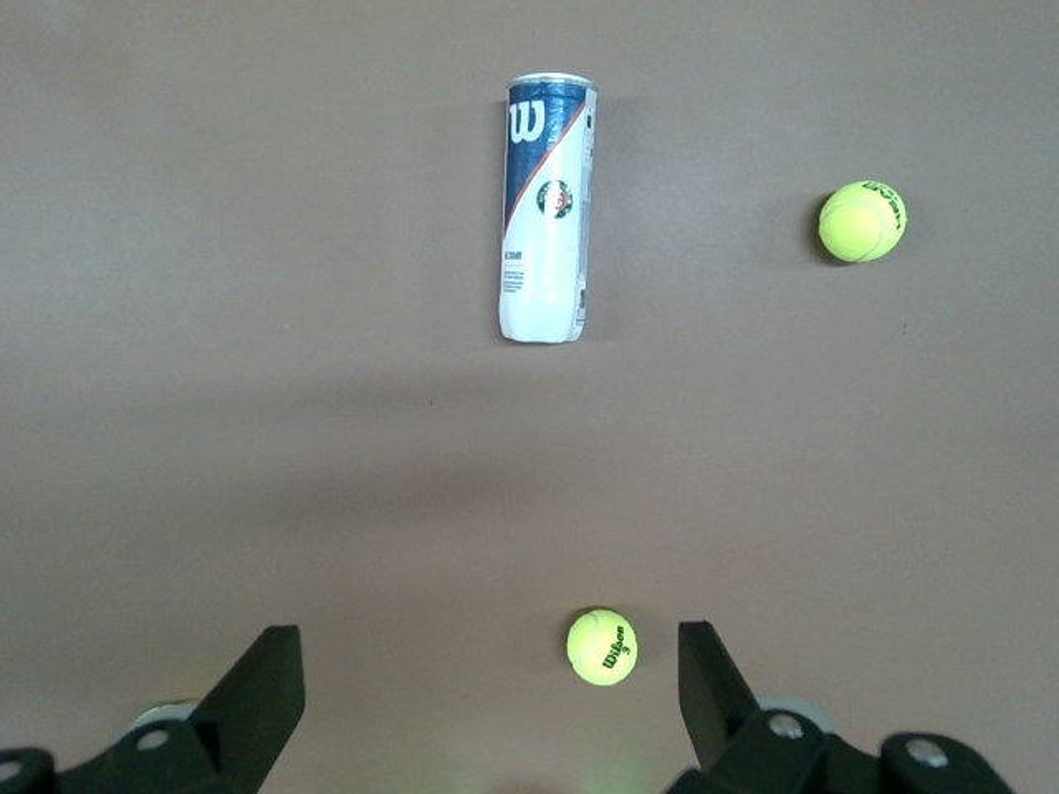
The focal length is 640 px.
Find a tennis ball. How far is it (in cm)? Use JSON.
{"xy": [866, 215], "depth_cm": 53.3}
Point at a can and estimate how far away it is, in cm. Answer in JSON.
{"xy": [550, 148], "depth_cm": 49.6}
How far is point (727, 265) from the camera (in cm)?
58.6
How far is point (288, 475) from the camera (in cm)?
63.5
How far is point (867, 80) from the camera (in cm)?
55.2
